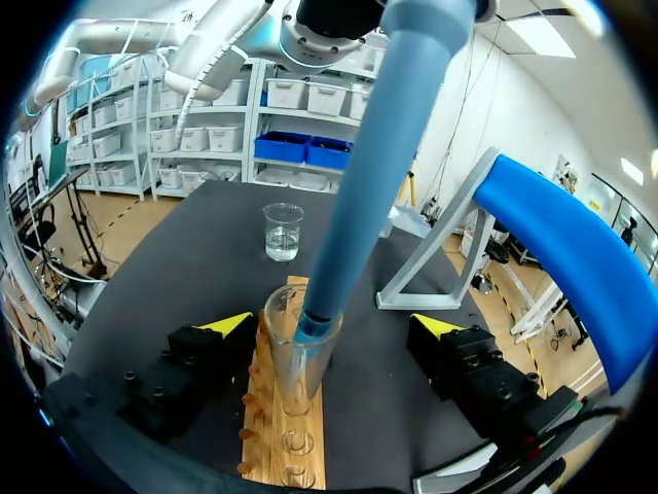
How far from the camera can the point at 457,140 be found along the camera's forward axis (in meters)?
2.028

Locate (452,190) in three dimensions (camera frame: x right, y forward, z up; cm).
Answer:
(150.2, 239.0, 62.2)

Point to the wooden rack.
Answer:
[293, 444]

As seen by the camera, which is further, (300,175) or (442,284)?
(300,175)

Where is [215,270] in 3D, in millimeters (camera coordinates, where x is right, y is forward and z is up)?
(-193, 316, -49)

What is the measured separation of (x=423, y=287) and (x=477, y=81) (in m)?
2.714

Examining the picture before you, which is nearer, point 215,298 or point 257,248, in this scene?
point 215,298

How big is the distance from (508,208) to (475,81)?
105.44 inches

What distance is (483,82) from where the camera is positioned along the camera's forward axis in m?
1.562

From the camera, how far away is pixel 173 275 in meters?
0.282

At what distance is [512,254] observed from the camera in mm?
2354

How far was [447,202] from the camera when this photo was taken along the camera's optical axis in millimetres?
2478

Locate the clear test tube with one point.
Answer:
(296, 360)

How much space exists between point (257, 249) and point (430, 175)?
2.407 m

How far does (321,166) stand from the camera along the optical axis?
1617 mm

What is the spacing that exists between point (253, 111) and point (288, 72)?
0.614m

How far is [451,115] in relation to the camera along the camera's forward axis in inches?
73.26

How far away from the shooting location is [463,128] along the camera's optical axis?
1933mm

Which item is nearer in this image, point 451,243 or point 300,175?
point 300,175
